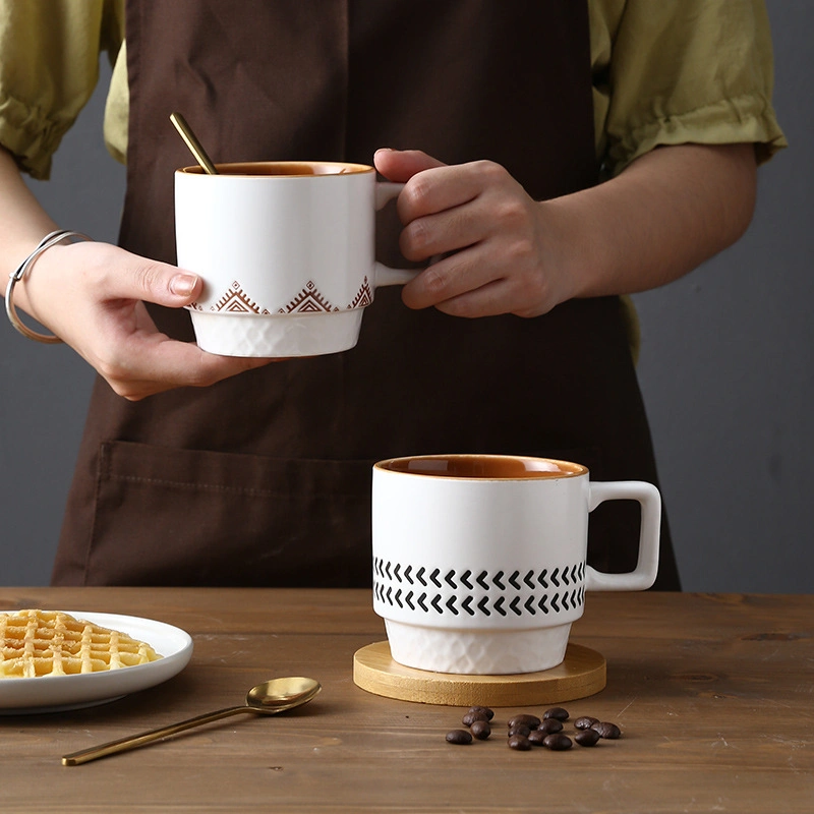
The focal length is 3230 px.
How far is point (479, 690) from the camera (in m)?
1.29
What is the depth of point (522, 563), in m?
1.29
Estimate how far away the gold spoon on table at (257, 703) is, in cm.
127.7
